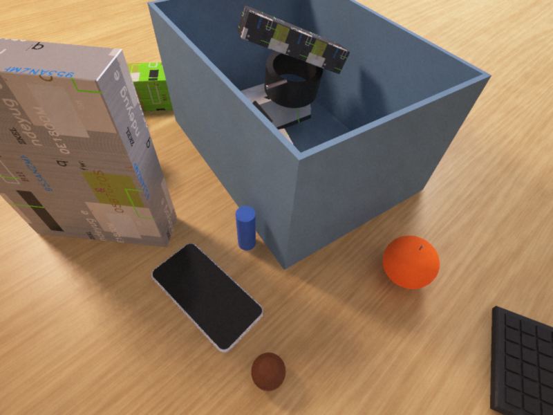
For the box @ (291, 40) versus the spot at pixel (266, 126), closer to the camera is the spot at pixel (266, 126).
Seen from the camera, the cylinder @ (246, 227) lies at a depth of 449 millimeters.
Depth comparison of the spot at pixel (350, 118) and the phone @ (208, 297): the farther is the spot at pixel (350, 118).
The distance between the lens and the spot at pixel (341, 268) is 485 millimeters.
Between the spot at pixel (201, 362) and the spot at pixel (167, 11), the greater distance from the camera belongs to the spot at pixel (167, 11).
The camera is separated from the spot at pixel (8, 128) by 332 millimeters.
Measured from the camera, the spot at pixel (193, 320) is 421 millimeters away.
